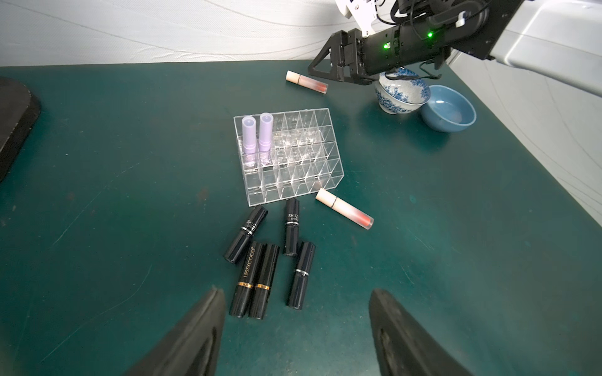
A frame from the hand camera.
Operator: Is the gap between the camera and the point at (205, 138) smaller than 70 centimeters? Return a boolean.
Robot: true
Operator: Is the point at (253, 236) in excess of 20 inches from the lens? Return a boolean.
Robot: false
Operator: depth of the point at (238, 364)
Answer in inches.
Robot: 8.7 inches
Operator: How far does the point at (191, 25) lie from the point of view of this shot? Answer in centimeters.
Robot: 40.0 centimeters
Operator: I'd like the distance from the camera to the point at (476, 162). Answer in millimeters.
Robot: 441 millimeters
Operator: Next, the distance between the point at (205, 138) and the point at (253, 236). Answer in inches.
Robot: 7.0 inches
